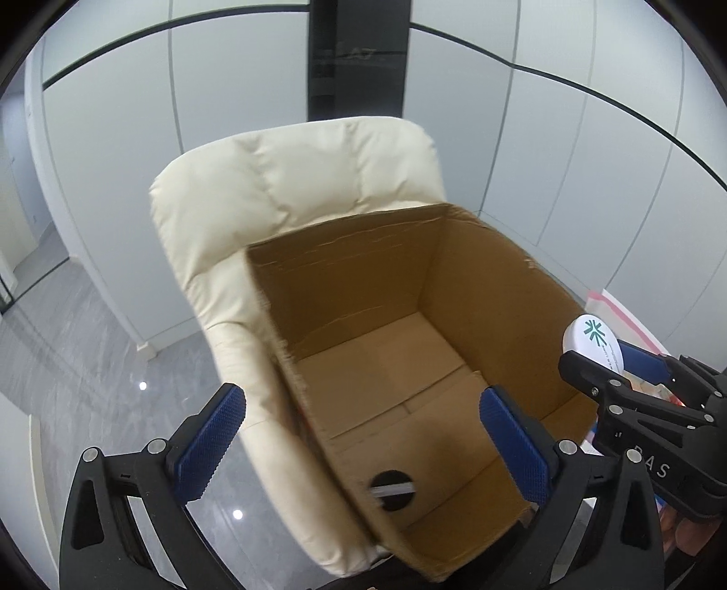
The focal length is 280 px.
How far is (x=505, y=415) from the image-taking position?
82 mm

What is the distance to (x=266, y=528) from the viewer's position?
1.742 ft

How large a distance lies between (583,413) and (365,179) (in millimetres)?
470

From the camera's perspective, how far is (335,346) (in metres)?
0.43

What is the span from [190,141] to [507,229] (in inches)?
63.40

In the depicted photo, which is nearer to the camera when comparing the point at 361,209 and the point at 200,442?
the point at 200,442

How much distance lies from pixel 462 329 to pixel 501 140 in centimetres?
139.4

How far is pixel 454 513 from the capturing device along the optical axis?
0.22 m

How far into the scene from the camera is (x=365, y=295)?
403 millimetres

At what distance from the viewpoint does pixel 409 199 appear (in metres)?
0.49

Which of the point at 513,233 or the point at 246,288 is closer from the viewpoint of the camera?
the point at 246,288

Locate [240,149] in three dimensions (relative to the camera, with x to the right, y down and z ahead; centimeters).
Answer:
(-17.7, -22.9, 33.3)

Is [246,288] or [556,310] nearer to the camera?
[556,310]

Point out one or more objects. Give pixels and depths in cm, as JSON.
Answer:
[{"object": "compact", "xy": [590, 336], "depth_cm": 13.7}, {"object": "box", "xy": [472, 290], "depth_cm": 37.0}, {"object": "cream armchair", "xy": [291, 181], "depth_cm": 39.2}, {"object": "pale strip", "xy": [391, 489], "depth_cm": 28.3}]

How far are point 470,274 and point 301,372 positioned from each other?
0.28 m

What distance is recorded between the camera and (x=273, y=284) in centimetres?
29.4

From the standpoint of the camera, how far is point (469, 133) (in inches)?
42.50

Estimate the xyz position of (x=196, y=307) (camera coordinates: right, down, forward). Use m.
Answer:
(-0.220, 0.000, 0.325)
